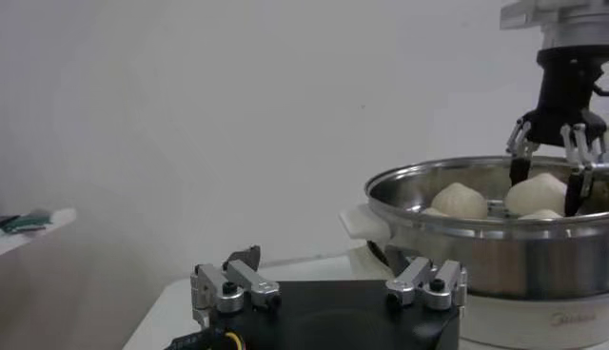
Depth estimate for the point at x=523, y=201, please. In inches, please. 15.6 inches
What's the range from the camera to the point at x=89, y=171, in inches? 25.9 inches
Estimate the distance that separates the point at x=73, y=32 and the point at x=523, y=201. In inches, please. 32.4 inches
Find the distance between the point at x=269, y=184 and the camera. In inches, please. 26.9 inches
How far away does the point at x=60, y=331 sit from the point where this was shot, in inches? 28.5 inches
